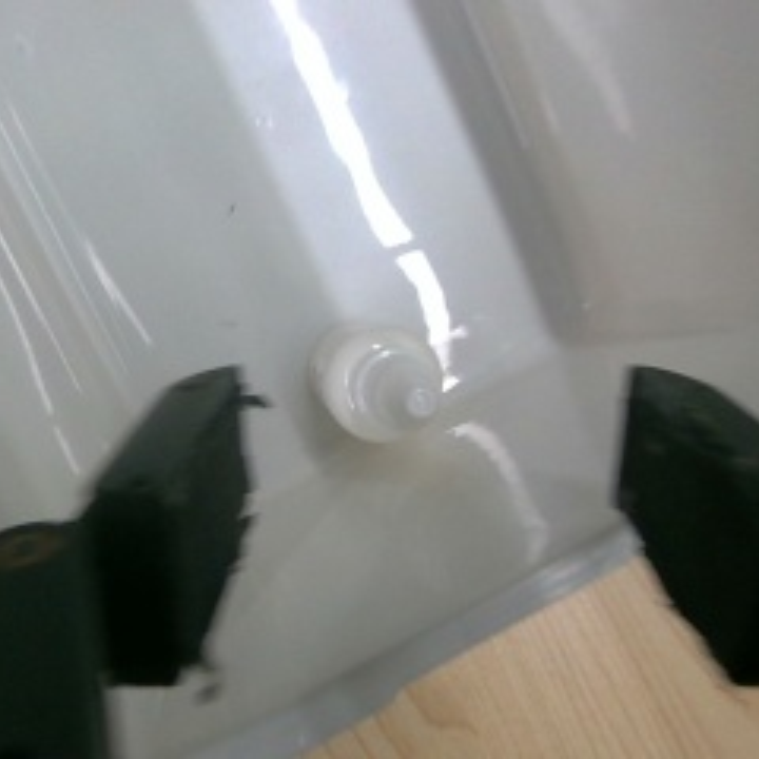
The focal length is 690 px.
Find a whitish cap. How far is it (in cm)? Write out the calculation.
Pixel: (377, 384)
Endpoints: (317, 385), (441, 385)
Size in pixels = 441 − 317 = 124 px
Physical size ≈ 3.8 cm
Distance = focal length × physical size / size in pixels = 690 × 3.8 / 124 = 21.1 cm
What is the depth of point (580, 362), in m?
0.225
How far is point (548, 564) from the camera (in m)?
0.106
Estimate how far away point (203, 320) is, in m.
0.215
